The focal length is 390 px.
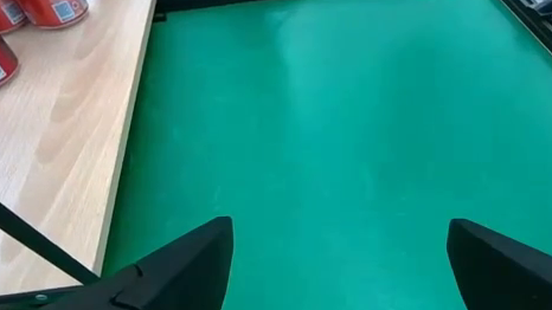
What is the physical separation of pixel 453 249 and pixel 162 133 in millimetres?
360

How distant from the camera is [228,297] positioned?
0.968 ft

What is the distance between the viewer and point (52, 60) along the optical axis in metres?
0.428

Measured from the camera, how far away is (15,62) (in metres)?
0.414

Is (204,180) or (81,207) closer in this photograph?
(81,207)

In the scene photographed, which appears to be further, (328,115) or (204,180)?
(328,115)

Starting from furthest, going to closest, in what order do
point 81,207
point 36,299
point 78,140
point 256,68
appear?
point 256,68 > point 78,140 > point 81,207 > point 36,299

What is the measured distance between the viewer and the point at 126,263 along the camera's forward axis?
0.323 m

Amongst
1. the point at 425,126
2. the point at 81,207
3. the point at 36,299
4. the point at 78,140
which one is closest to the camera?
the point at 36,299

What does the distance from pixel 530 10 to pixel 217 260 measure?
56.3 cm

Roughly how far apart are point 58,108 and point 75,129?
38mm

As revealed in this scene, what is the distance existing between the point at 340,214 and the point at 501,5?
1.364 feet

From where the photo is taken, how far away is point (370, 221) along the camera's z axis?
0.325 metres

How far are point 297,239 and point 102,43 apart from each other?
312mm

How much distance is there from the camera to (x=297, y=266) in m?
0.305

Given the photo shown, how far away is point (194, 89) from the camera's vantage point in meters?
0.456

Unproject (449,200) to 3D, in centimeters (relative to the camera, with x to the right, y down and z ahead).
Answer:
(15.5, 4.1, 33.1)

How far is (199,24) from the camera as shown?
1.782ft

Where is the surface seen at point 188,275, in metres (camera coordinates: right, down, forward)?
(-0.017, 0.024, 0.077)

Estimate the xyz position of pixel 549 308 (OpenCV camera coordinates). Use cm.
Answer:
(4.9, 2.8, 6.4)

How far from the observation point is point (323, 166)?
368 mm

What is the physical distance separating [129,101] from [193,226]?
0.139 meters

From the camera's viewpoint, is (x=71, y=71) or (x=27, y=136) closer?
(x=27, y=136)
